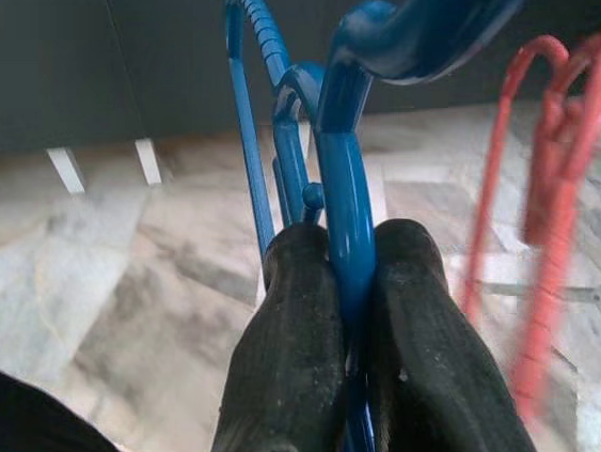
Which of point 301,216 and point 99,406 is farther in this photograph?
point 99,406

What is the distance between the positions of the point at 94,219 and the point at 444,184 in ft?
3.013

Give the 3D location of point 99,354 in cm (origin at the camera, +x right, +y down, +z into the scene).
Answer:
(-38.6, 24.7, 82.3)

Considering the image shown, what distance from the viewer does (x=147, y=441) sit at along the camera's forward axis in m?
0.725

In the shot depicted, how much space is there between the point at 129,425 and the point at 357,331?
804 millimetres

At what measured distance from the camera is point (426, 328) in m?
0.062

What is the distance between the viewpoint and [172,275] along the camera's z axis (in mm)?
945

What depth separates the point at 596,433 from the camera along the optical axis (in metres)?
0.759

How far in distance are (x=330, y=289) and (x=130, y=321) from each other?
891mm

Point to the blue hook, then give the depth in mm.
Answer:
(270, 42), 141 mm

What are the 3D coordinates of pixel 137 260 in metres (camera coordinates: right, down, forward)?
(-0.368, 0.077, 0.966)

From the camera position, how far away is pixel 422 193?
1145mm

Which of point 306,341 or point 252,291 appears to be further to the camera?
point 252,291

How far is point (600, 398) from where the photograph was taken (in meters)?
0.804

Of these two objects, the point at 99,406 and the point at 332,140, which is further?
the point at 99,406

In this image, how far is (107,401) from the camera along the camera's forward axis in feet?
2.520

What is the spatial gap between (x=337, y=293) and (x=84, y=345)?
0.900m

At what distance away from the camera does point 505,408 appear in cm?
5.9
